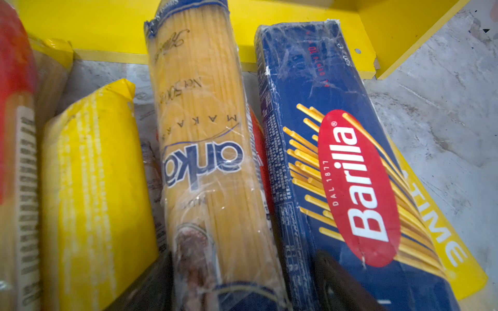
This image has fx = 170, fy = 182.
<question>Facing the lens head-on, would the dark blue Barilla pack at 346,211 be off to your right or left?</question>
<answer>left</answer>
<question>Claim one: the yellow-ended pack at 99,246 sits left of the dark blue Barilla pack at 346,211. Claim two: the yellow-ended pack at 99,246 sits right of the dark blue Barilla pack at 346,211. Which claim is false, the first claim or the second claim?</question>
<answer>the second claim</answer>
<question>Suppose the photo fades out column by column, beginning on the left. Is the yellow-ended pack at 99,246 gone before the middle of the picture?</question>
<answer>yes</answer>
